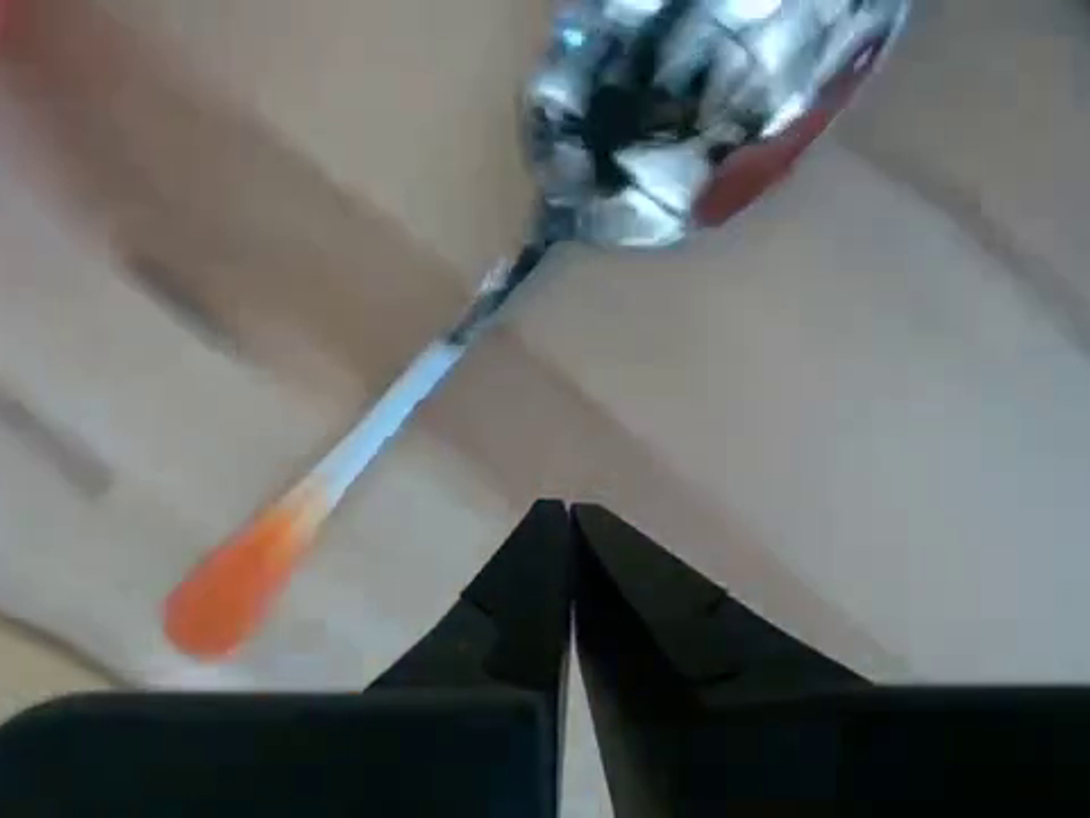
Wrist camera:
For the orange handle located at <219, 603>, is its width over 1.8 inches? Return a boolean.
false
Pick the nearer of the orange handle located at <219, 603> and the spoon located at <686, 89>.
the spoon
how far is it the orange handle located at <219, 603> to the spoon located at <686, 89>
15.6 centimeters
